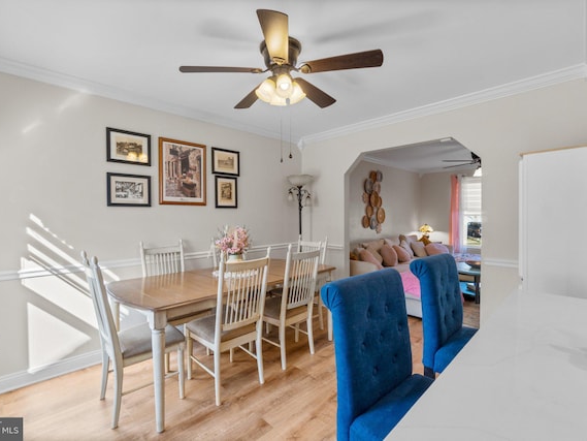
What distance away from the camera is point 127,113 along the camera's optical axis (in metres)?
2.70

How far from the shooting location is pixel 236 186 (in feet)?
11.6

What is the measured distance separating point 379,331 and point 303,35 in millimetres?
1800

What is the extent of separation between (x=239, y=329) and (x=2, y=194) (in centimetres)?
203

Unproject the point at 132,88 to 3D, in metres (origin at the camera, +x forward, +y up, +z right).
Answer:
(2.58, 1.20, -1.46)

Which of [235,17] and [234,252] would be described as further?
[234,252]

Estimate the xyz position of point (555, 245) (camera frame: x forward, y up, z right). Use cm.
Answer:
(202, -17, 174)

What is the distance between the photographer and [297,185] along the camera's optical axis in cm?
402

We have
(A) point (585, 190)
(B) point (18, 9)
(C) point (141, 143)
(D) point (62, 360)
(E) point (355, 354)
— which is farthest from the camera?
(C) point (141, 143)

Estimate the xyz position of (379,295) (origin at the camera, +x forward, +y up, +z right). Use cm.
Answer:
(124, -31, 35)

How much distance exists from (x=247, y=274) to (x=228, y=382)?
2.96ft

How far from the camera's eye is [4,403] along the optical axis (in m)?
1.95

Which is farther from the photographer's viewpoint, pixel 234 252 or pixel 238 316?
pixel 234 252

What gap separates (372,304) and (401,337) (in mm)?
269

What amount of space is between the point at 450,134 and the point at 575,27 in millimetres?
1210

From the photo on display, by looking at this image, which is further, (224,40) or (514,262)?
(514,262)

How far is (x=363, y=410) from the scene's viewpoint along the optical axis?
3.58 feet

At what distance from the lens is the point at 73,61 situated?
211cm

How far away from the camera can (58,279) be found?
2.33 metres

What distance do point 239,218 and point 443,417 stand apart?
3163mm

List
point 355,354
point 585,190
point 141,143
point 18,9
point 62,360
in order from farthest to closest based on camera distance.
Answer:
point 141,143, point 62,360, point 585,190, point 18,9, point 355,354

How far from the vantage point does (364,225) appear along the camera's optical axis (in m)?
5.51

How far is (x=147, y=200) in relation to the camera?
280cm
